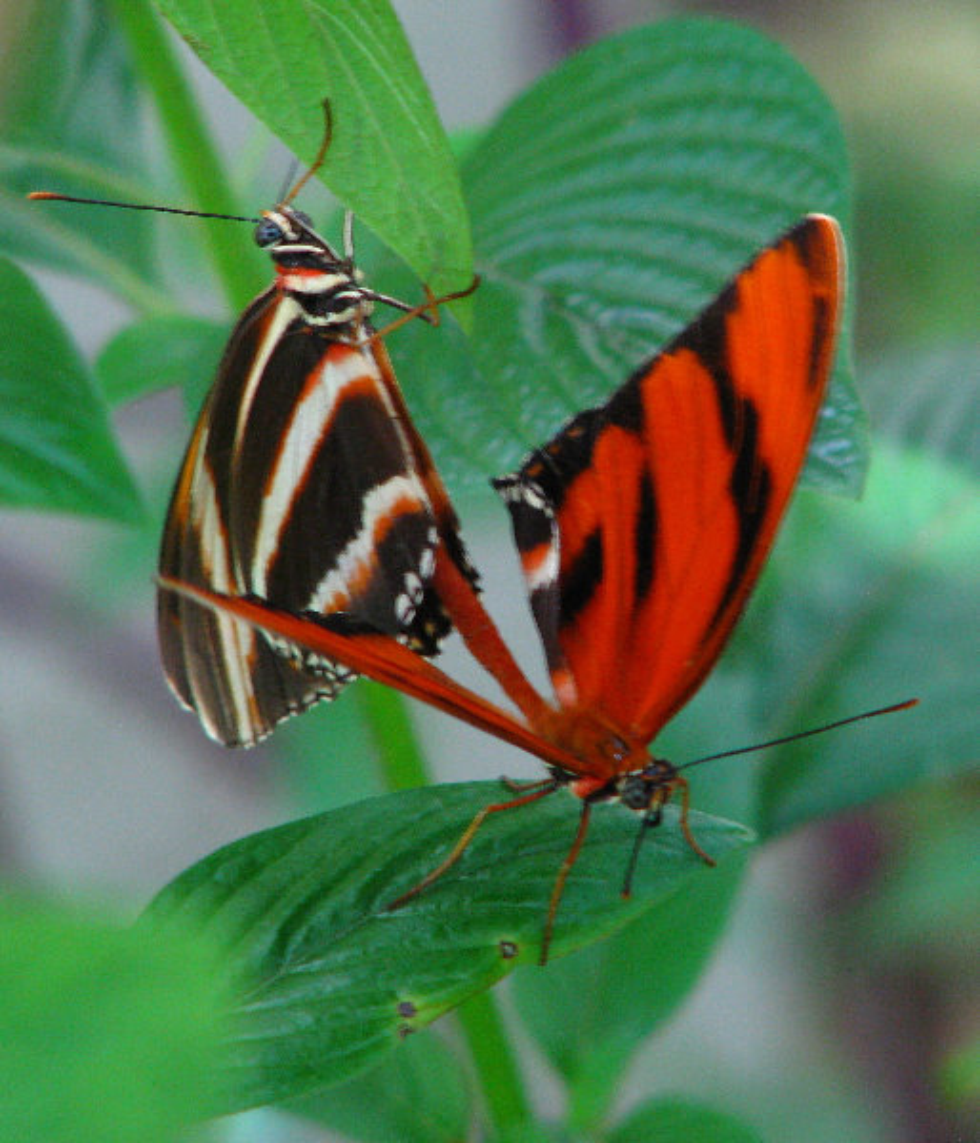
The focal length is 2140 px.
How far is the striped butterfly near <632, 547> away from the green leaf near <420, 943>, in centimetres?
4.0 centimeters
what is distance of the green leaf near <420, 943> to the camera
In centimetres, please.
15.1 centimeters
